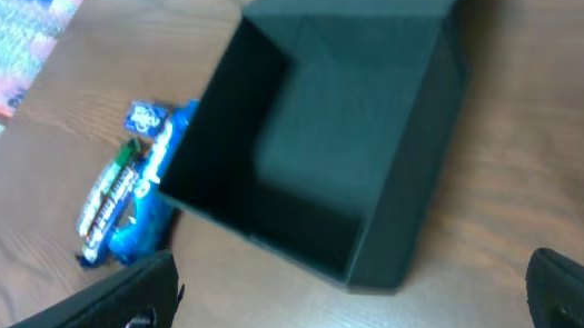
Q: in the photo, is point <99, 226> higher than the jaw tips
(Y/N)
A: Y
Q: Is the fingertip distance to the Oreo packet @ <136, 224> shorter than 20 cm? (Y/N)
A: N
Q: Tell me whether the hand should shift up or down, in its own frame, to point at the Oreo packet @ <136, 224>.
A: down
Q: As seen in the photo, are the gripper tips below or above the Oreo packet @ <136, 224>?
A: below
